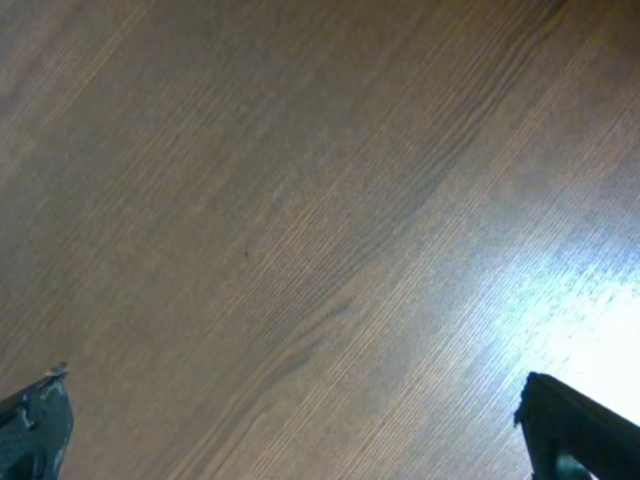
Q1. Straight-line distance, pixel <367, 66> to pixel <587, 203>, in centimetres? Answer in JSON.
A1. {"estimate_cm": 20.1}

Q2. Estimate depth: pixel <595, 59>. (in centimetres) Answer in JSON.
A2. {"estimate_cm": 36.9}

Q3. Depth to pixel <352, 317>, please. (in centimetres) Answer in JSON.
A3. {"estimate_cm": 33.9}

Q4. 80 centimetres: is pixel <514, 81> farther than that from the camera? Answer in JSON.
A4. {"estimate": false}

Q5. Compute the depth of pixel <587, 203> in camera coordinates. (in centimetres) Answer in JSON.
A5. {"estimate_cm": 35.6}

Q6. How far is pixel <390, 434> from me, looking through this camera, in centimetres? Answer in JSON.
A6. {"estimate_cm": 33.1}

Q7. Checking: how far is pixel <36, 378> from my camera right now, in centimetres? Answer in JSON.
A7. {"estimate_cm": 32.3}

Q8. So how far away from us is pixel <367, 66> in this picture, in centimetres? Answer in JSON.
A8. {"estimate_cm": 36.0}

